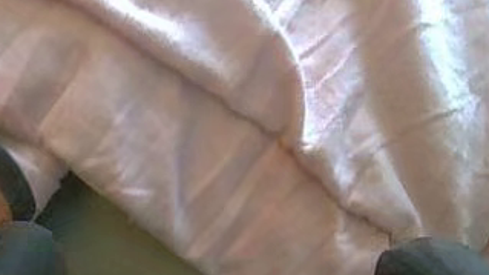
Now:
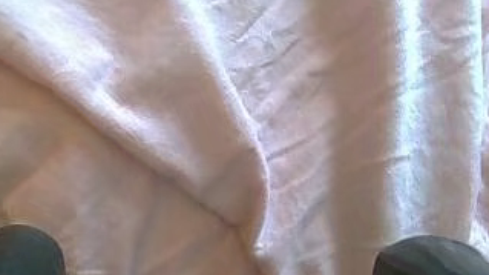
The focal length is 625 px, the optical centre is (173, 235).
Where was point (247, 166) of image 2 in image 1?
[276, 55]
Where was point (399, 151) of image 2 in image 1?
[425, 17]
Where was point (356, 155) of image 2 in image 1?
[382, 35]
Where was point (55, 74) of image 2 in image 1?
out of view
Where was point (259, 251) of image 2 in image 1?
[307, 146]
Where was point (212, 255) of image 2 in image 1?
[259, 164]
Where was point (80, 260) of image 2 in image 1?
[124, 176]
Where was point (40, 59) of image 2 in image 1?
out of view
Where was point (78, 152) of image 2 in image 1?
[106, 60]
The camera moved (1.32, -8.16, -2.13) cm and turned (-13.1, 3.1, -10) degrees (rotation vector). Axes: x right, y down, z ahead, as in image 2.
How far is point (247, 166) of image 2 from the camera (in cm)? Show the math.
Same point in image 1: (276, 55)
Lens distortion: small
Corrected for the turn = (276, 55) rotated by (13.1, -3.1, 10) degrees = (295, -90)
Parallax in y = -90 - 166 = -256 px
Pixels from centre = -90 - 235 = -325 px
Depth = (focal length · move down - pixels from centre · move ahead) / parallax = (625 · (-8.16) - (-325) · (-2.13)) / (-256) = (-5100 - 692.25) / (-256) = -5792.25 / (-256) = 22.6 cm
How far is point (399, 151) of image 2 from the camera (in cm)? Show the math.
Same point in image 1: (425, 17)
Lens distortion: small
Corrected for the turn = (425, 17) rotated by (13.1, -3.1, 10) degrees = (460, -101)
Parallax in y = -101 - 151 = -252 px
Pixels from centre = -101 - 235 = -336 px
Depth = (focal length · move down - pixels from centre · move ahead) / parallax = (625 · (-8.16) - (-336) · (-2.13)) / (-252) = (-5100 - 715.68) / (-252) = -5815.68 / (-252) = 23.1 cm
